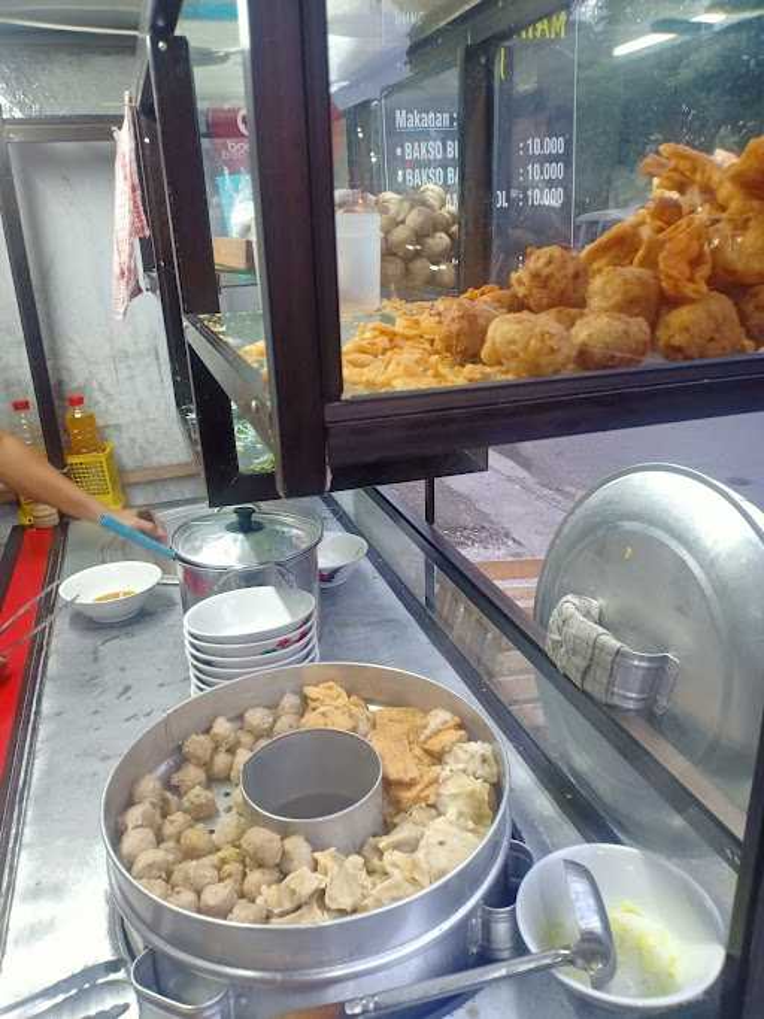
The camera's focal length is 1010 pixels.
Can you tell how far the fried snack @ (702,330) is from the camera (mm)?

742 millimetres

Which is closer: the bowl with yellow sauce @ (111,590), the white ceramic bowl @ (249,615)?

The white ceramic bowl

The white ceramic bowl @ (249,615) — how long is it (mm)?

166 millimetres

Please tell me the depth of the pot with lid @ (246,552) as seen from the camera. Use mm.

1352 millimetres

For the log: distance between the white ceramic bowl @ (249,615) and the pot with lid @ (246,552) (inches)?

4.1 inches

